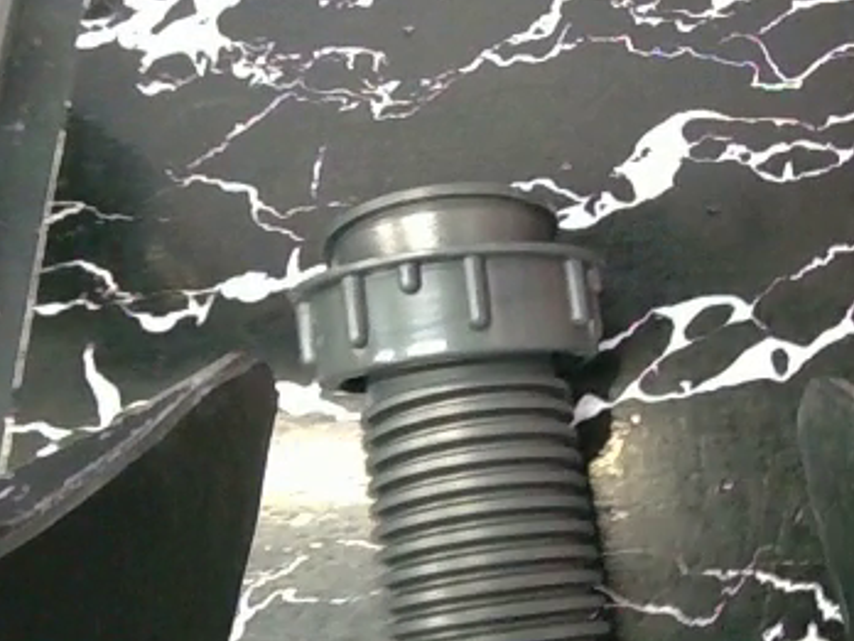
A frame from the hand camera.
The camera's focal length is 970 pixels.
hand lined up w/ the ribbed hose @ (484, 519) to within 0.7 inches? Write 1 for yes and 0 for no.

0

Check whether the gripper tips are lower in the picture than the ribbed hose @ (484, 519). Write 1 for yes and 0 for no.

0

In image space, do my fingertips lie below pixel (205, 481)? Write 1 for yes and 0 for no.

0

